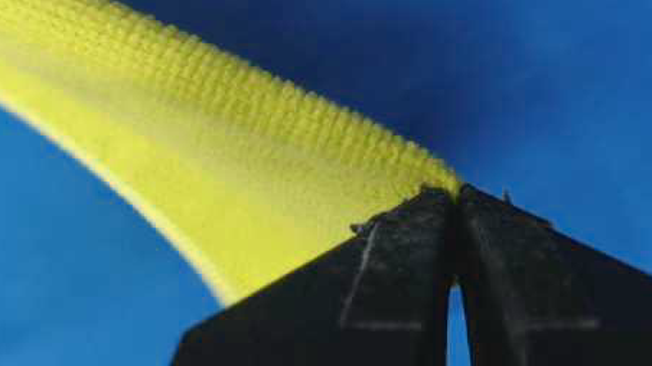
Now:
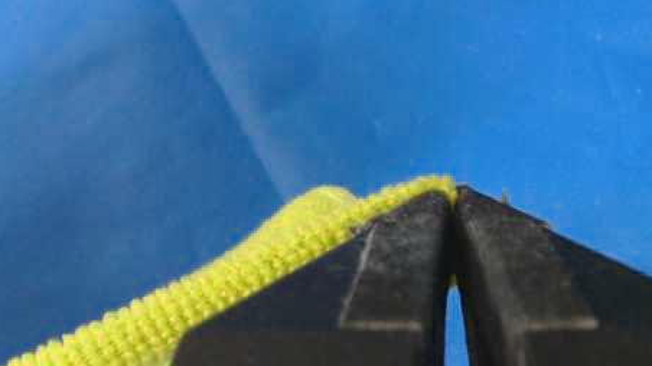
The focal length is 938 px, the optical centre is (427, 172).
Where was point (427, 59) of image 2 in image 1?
out of view
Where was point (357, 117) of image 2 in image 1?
out of view
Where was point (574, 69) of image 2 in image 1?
out of view
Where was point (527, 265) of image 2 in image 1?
on the gripper
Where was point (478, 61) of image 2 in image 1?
out of view
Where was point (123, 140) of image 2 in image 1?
out of view
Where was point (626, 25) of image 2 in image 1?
out of view
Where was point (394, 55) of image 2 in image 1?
out of view
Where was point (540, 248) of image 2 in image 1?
on the gripper
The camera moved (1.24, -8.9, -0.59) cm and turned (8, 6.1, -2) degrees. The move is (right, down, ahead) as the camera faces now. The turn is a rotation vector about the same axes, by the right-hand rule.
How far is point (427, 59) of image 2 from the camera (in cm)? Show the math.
Same point in image 1: out of view, so can't triangulate
Estimated depth ≈ 34.2 cm
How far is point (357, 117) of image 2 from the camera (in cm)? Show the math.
Same point in image 1: out of view, so can't triangulate
Estimated depth ≈ 33.5 cm
